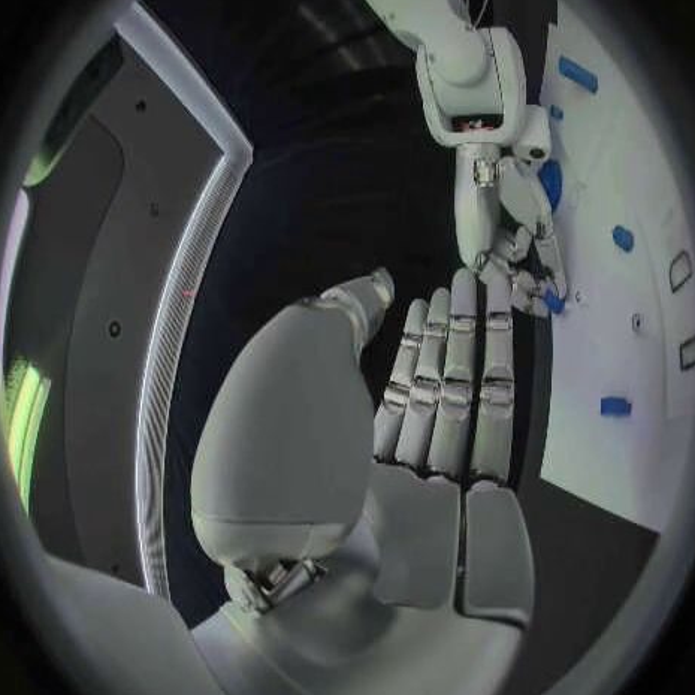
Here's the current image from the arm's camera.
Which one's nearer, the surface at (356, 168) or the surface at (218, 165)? the surface at (356, 168)
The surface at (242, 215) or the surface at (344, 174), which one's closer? the surface at (344, 174)
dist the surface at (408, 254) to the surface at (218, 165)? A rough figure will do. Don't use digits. one hundred forty centimetres
